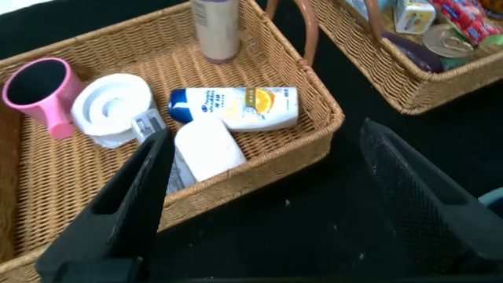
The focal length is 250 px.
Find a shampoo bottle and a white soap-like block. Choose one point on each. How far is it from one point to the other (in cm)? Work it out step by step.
Shampoo bottle: pixel (235, 108), depth: about 31.4 cm
White soap-like block: pixel (206, 149), depth: about 28.7 cm
Gap across the image: about 5.9 cm
Depth gap = 31.4 - 28.7 = 2.7 cm
Straight-line distance = sqrt(gap across the image^2 + depth gap^2) = sqrt(5.9^2 + 2.7^2) = 6.5 cm
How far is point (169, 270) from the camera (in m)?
0.263
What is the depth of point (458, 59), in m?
0.330
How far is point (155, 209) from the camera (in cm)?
9.5
